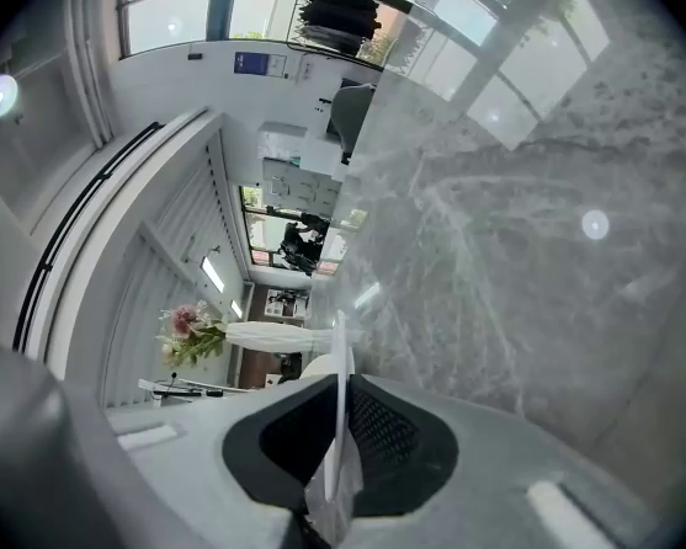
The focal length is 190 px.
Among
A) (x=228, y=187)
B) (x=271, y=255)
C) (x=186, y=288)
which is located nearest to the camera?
(x=186, y=288)

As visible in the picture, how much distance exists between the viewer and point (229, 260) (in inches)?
175.89

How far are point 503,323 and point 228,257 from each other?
5349mm

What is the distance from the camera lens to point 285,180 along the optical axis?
2.71 meters

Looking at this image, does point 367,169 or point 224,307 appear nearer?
point 367,169

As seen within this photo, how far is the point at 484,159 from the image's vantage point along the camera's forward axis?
0.222 ft

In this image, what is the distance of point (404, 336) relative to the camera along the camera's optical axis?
0.358 feet

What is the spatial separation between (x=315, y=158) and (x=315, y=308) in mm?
2562

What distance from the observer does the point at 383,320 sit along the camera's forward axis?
138mm

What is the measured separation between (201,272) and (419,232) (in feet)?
12.97

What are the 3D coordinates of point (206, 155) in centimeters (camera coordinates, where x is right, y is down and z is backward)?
(-226.4, -200.7, -242.1)

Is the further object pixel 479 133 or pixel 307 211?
pixel 307 211

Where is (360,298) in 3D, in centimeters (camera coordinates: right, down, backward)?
(1.8, 2.5, -19.3)

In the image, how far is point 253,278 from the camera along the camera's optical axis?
530.3cm

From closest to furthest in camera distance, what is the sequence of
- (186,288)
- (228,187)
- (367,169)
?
(367,169) < (186,288) < (228,187)

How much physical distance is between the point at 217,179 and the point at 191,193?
0.79 m

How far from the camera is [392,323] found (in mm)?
126

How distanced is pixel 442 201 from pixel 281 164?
3040mm

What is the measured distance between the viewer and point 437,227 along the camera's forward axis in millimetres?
97

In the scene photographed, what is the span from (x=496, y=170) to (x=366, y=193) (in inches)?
6.97

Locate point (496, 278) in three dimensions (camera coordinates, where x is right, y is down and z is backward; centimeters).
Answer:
(6.0, 0.1, -6.0)

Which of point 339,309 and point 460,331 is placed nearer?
point 460,331

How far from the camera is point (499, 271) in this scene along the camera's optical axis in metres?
0.06
